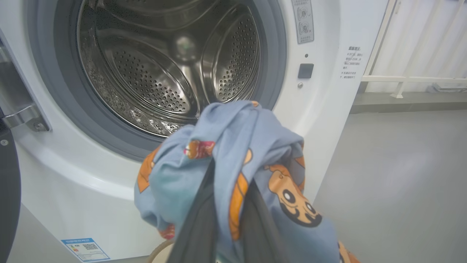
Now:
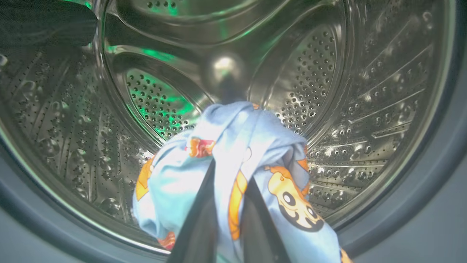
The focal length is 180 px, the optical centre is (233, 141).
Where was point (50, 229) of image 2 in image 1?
[109, 118]
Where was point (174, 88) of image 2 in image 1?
[150, 59]
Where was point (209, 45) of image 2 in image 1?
[172, 28]
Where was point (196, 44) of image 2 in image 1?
[163, 28]
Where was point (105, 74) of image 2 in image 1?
[97, 51]
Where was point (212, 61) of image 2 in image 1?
[175, 40]
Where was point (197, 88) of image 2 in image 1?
[167, 59]
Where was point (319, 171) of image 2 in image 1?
hidden
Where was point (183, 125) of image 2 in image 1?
[157, 87]
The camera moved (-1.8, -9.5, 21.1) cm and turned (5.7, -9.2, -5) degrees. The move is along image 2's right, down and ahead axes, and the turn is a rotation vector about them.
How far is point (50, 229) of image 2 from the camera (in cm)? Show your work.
Same point in image 1: (109, 118)
Lens distortion: too large to triangulate
Estimated depth ≈ 13.5 cm
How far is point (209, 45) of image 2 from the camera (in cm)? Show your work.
Same point in image 1: (172, 28)
Lens distortion: small
Without the rotation = (172, 28) rotated by (-5.7, 9.2, 5) degrees = (213, 52)
Parallax in y = 52 − 45 = 7 px, too small to triangulate
Estimated depth ≈ 32.7 cm
